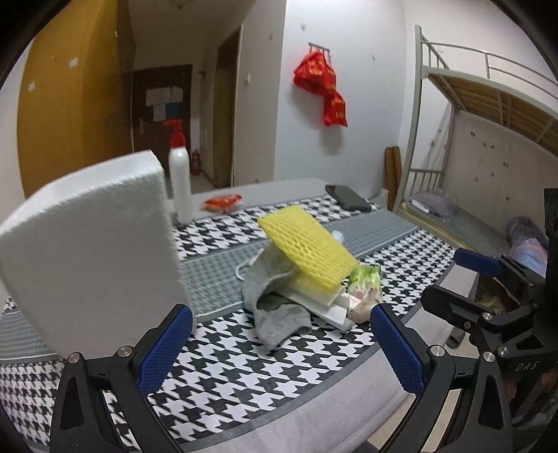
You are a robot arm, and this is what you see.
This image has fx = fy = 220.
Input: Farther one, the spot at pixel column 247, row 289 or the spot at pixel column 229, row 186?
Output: The spot at pixel column 229, row 186.
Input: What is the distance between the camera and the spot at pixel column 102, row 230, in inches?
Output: 4.0 inches.
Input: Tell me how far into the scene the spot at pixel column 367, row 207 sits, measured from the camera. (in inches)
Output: 19.6 inches.
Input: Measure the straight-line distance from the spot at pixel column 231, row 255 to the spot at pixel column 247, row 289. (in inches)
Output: 3.7 inches.
